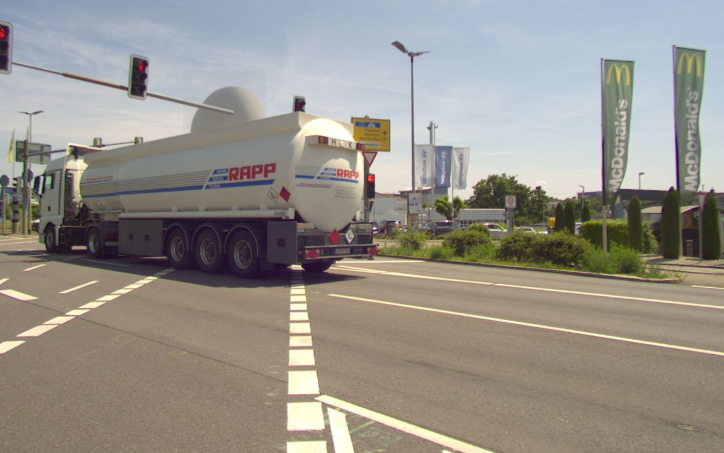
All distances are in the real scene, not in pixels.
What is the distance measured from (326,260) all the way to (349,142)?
7.32 feet

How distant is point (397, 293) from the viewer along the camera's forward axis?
33.9 feet

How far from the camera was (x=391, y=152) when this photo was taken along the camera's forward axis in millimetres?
10895

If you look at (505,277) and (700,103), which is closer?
(505,277)

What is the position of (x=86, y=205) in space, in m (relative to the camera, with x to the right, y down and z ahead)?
(-9.70, -0.72, 17.23)

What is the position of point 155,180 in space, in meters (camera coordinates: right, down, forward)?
(-5.53, -1.18, 13.24)

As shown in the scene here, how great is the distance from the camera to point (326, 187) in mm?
9656

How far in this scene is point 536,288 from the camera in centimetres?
1222

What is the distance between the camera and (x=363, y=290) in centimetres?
1075

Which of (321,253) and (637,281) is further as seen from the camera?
(637,281)

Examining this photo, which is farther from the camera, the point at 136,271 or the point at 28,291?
the point at 136,271

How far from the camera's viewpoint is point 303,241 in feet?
31.7

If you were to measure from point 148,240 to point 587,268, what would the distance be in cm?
1160

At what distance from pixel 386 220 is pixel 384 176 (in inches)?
41.3

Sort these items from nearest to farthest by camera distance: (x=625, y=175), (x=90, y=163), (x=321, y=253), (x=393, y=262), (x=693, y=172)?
(x=321, y=253), (x=393, y=262), (x=90, y=163), (x=693, y=172), (x=625, y=175)

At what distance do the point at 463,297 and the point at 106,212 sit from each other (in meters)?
11.9

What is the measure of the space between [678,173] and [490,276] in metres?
13.5

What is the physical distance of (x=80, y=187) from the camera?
673 inches

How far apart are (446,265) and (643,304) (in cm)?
837

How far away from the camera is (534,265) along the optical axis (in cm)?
1566

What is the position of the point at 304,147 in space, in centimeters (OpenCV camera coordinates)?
(-114, -150, 1000)

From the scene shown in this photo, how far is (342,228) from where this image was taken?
33.1ft

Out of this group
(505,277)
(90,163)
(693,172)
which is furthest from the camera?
(693,172)
